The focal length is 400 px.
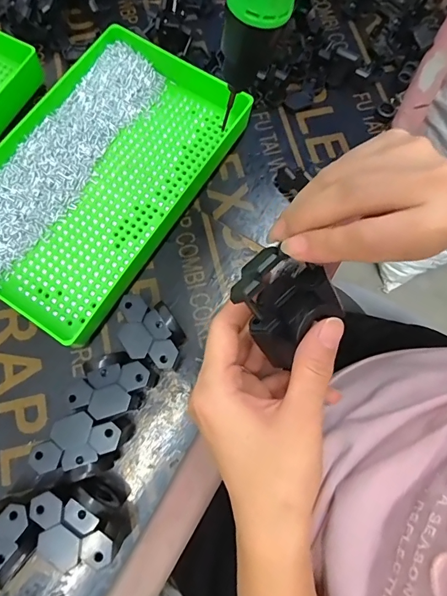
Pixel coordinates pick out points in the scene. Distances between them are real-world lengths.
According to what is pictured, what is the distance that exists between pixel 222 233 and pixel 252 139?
0.097 m

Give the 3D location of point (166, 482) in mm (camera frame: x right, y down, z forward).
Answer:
(-40, 128, 289)

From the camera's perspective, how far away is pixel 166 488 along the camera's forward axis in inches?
11.36

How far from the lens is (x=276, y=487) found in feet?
0.690

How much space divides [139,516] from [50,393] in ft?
0.351

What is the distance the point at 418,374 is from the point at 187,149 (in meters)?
0.281

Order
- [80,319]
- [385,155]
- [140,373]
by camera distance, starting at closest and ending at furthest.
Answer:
[385,155] < [140,373] < [80,319]

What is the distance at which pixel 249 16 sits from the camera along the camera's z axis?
185 millimetres

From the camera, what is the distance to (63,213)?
0.316 m

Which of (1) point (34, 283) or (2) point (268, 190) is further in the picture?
(2) point (268, 190)

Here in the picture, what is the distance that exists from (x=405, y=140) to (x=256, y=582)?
9.92 inches

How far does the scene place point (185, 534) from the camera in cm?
27.4

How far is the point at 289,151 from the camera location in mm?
354

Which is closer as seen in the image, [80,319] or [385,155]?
[385,155]

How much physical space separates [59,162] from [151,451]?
0.780 ft

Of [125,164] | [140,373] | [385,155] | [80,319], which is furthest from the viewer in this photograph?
[125,164]

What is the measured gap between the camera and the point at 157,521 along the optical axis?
28.3 cm

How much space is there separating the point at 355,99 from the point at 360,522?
351 millimetres

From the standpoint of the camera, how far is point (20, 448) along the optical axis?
0.290 m

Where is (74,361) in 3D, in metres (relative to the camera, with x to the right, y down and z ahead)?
(-0.114, 0.048, 0.305)

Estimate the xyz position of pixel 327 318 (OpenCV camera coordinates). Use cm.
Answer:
(5.7, 1.1, 23.0)

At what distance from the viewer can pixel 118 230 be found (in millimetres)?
318
